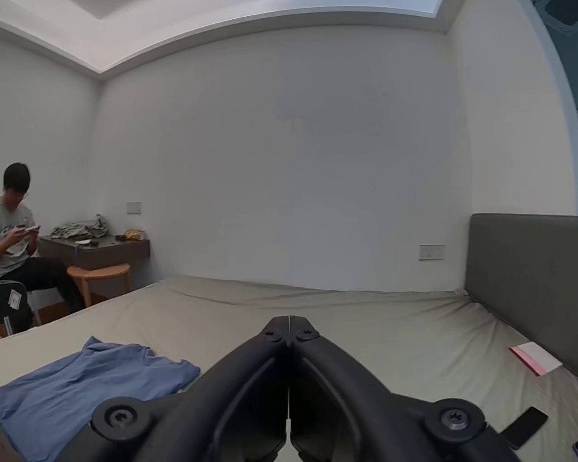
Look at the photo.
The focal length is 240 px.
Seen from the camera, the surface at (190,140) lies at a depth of 1.58 meters.
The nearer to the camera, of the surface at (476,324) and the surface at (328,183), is the surface at (476,324).
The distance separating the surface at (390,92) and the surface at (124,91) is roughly 2.31 meters.
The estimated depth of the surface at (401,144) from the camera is 1.31 meters.
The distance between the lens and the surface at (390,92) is 1.29 meters.
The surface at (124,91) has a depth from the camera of 1.70 meters.
